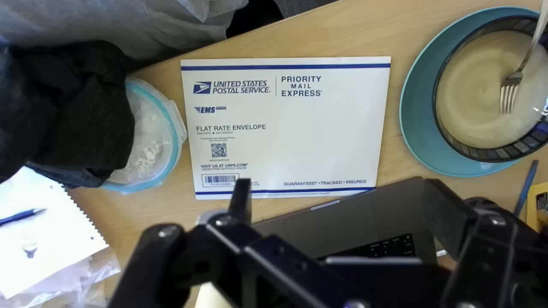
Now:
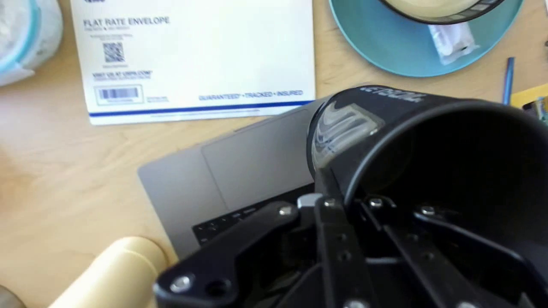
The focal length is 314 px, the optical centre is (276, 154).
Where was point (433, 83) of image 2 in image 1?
[470, 177]
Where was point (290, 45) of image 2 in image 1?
[361, 148]
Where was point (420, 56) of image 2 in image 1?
[463, 159]
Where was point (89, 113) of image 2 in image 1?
[195, 192]
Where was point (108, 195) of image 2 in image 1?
hidden
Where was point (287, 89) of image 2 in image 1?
[354, 179]
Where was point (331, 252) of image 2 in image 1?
on the gripper
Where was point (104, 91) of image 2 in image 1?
[209, 177]
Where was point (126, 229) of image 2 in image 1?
hidden
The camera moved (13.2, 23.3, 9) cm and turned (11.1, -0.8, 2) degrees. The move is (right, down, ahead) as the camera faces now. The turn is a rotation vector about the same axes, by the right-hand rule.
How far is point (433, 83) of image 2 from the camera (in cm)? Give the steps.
In image 1: (470, 177)
Lens distortion: small
With the camera's turn undone = (470, 177) rotated by (-11.1, 0.8, -2) degrees = (484, 233)
Parallax in y = 233 - 83 = 150 px
Pixels from centre = 233 - 154 = 79 px
Depth = (focal length * move down - pixels from centre * move ahead) / parallax = (314 * 23.3 - 79 * 9) / 150 = (7316.2 - 711) / 150 = 6605.2 / 150 = 44.0 cm
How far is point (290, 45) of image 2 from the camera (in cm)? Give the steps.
In image 1: (361, 148)
Lens distortion: small
With the camera's turn undone = (361, 148) rotated by (-11.1, 0.8, -2) degrees = (368, 206)
Parallax in y = 206 - 45 = 161 px
Pixels from centre = 206 - 154 = 52 px
Depth = (focal length * move down - pixels from centre * move ahead) / parallax = (314 * 23.3 - 52 * 9) / 161 = (7316.2 - 468) / 161 = 6848.2 / 161 = 42.5 cm
